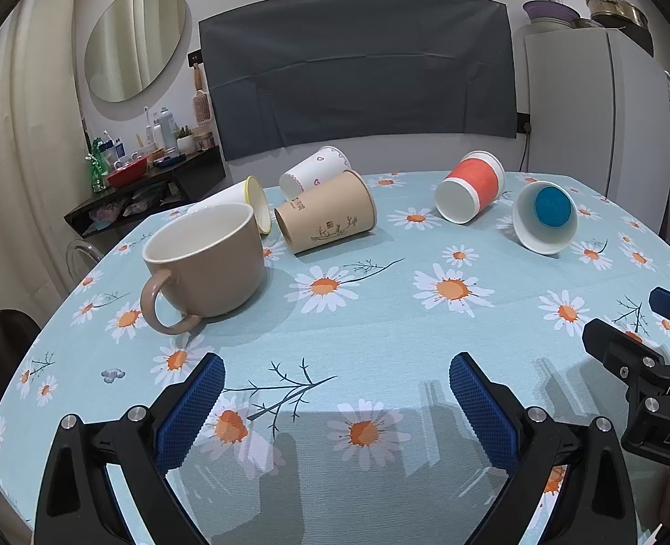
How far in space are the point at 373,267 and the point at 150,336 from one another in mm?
210

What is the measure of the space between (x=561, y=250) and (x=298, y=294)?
284mm

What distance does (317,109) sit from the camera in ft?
2.82

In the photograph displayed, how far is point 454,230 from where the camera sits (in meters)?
0.29

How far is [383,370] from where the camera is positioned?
0.518 ft

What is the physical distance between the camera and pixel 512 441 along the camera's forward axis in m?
0.05

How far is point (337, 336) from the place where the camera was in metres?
0.19

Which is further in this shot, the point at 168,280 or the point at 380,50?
the point at 380,50

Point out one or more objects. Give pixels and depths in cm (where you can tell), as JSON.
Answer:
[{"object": "beige ceramic mug", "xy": [209, 264], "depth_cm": 17.4}, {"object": "dark shelf", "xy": [145, 190], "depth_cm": 77.8}, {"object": "daisy tablecloth", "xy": [381, 344], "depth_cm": 17.5}, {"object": "white fridge", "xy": [599, 113]}]

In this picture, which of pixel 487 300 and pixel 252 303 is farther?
pixel 252 303

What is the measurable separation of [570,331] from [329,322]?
187 millimetres

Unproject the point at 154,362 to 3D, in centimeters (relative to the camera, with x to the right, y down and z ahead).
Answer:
(-14.1, 7.0, 17.7)

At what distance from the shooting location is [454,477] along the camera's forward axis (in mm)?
97

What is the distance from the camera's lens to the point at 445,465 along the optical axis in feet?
0.34

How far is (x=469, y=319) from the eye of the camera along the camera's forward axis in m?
0.18

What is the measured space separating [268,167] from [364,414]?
3.312 ft

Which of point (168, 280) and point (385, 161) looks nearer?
point (168, 280)

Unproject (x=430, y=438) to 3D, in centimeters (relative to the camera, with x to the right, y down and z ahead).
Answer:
(4.8, 8.4, 11.7)
